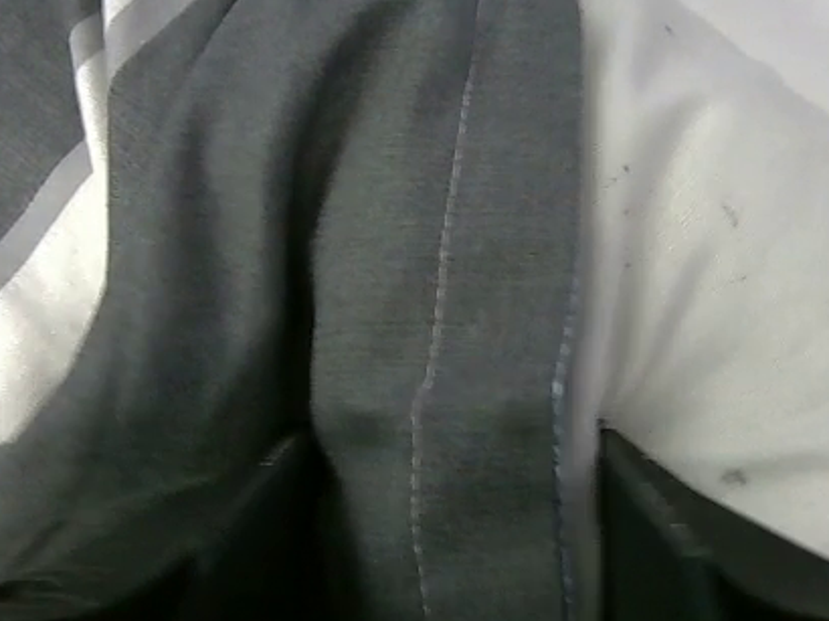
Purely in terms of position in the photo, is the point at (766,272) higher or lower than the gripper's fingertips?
In the photo, the point at (766,272) appears higher than the gripper's fingertips.
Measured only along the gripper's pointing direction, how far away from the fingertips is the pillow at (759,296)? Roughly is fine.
The pillow at (759,296): 3 centimetres.
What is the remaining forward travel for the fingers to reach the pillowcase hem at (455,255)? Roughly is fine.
Still 3 centimetres.
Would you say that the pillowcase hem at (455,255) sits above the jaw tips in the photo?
Yes.
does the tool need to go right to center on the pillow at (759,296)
yes
